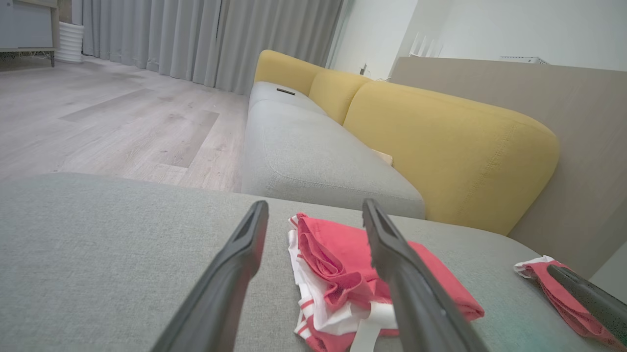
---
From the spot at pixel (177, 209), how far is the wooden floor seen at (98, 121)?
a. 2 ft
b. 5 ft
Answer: b
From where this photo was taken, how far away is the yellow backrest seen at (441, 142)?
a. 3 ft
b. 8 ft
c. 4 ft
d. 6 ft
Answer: a
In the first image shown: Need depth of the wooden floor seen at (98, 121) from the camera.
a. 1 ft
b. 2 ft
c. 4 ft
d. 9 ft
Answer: c
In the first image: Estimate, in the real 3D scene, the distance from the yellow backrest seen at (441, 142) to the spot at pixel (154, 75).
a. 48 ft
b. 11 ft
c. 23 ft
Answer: b
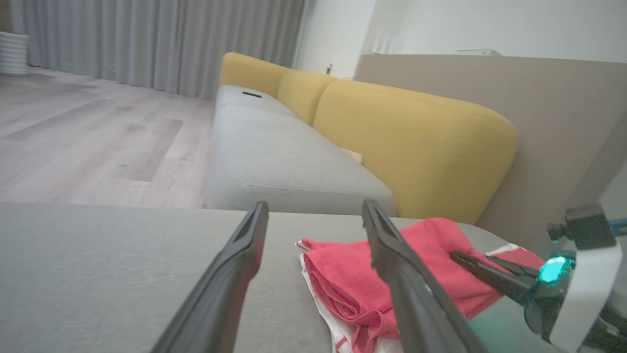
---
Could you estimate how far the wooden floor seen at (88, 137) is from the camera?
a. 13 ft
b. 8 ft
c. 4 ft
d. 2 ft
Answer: c
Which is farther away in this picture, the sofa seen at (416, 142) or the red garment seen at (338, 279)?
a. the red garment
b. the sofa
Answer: b
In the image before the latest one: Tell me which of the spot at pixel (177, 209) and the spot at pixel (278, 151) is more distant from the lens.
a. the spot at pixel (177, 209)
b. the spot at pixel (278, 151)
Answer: b
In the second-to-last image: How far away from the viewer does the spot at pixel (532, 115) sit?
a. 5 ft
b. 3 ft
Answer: b
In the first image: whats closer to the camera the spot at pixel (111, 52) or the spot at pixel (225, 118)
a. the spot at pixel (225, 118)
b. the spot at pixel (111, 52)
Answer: a
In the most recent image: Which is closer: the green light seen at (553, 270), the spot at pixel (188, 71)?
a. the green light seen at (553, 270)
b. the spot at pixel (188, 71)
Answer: a
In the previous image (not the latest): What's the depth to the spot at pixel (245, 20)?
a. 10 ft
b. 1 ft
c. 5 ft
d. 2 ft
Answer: a
